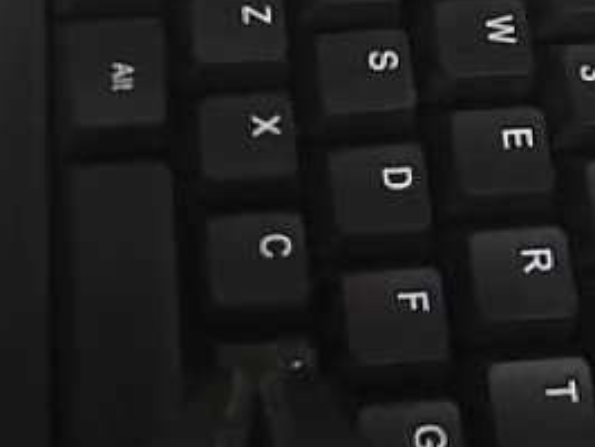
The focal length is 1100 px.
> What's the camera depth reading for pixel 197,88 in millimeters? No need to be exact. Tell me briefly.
That's 168 mm.
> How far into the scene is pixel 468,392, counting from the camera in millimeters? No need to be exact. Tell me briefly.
I'd estimate 157 mm.
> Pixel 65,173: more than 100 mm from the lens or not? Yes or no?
Yes
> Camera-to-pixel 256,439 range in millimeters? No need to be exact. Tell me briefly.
The depth is 100 mm.
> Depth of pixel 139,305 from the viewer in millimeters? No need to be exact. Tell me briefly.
The camera is 156 mm from pixel 139,305.
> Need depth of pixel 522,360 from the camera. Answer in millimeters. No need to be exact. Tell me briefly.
Maybe 157 mm.
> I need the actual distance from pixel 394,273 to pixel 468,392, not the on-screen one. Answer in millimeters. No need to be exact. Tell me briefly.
Roughly 19 mm.
